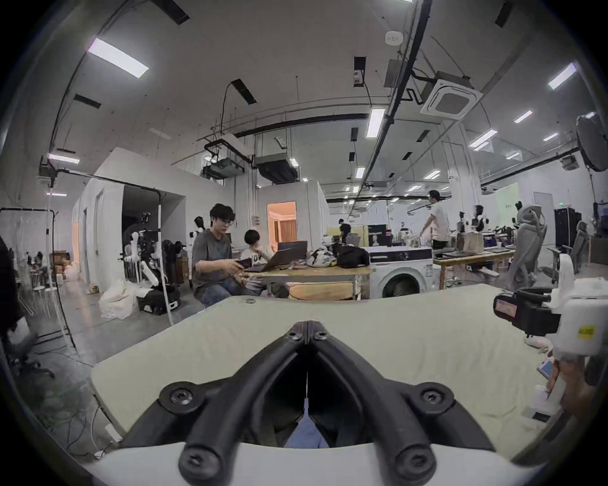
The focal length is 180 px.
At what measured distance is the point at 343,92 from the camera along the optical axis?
4013 mm

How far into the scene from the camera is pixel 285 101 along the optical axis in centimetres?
440.5

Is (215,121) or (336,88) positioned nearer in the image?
(336,88)

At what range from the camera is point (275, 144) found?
686.6 cm

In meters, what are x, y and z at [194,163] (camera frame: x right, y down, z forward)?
(-4.352, -3.186, 5.859)

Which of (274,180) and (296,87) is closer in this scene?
(296,87)

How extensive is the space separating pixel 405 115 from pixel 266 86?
4.797 m

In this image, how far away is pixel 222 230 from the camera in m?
1.500

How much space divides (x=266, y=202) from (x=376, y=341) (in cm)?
645.7

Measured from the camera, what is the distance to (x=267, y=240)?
658.2 cm

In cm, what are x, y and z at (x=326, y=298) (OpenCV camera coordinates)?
(19.1, 48.9, 153.9)

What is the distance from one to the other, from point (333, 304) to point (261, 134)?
6.871 m

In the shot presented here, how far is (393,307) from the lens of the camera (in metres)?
0.915

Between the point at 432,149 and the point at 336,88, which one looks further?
the point at 432,149

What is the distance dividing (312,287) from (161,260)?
149.7 centimetres

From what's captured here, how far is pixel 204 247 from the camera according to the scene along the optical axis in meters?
1.396

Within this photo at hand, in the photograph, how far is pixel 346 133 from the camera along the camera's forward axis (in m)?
6.347

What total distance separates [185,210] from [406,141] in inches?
351.37

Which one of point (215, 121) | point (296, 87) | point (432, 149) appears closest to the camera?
point (296, 87)

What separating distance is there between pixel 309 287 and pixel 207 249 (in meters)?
1.120

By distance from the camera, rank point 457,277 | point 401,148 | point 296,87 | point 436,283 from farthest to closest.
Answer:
point 401,148 → point 296,87 → point 457,277 → point 436,283

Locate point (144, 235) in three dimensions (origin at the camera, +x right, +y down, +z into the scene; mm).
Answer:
(-2413, -122, 2033)

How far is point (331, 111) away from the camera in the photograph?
469.5 centimetres
